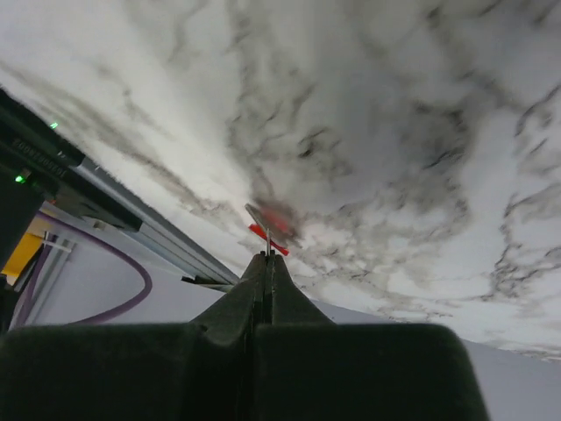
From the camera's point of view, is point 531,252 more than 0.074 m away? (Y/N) Y
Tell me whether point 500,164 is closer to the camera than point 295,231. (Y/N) Y
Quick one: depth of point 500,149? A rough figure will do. I'd estimate 0.08 m.
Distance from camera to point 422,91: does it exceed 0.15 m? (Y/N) N
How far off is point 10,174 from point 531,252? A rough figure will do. Somewhere around 0.24 m.
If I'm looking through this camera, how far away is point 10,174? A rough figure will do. 0.18 m.
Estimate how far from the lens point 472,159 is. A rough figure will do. Around 0.09 m.
